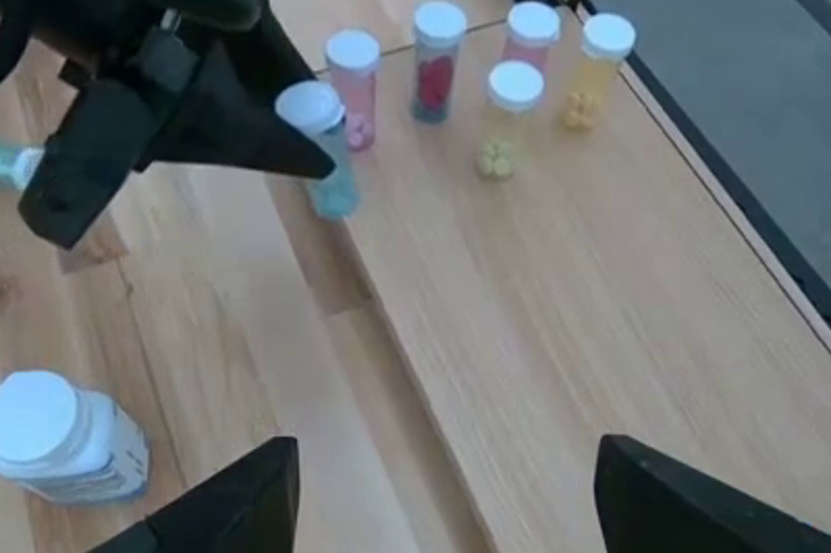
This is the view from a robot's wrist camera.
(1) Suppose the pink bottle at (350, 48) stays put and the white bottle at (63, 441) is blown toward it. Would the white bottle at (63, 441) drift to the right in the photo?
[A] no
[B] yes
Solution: B
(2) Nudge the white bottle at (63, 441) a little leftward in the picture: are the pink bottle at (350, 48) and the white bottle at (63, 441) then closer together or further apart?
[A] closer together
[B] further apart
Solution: B
